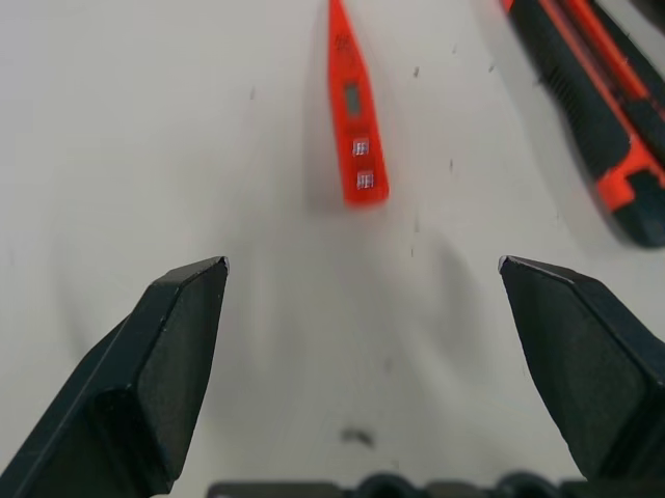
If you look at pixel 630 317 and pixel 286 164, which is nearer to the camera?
pixel 630 317

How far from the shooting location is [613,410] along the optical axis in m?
0.064

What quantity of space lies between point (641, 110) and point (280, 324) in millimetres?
150

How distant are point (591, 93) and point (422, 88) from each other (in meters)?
0.062

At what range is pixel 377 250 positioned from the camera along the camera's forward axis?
0.495ft

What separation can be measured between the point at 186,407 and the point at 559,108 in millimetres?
165

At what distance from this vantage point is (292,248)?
15.3cm

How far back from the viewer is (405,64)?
0.552 feet

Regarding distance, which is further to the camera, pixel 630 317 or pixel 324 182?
pixel 324 182

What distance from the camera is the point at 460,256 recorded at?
14.8cm

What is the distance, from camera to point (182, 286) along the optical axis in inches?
2.97

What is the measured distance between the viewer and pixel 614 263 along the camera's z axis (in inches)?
5.67

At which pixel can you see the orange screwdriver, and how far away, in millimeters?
[350,115], 153 millimeters

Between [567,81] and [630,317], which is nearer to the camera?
[630,317]

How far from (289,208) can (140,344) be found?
99 millimetres

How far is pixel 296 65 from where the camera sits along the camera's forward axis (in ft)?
0.559

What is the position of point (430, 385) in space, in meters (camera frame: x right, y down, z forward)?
(0.033, 0.045, 0.137)

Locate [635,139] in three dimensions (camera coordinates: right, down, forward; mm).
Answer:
(106, -39, 142)
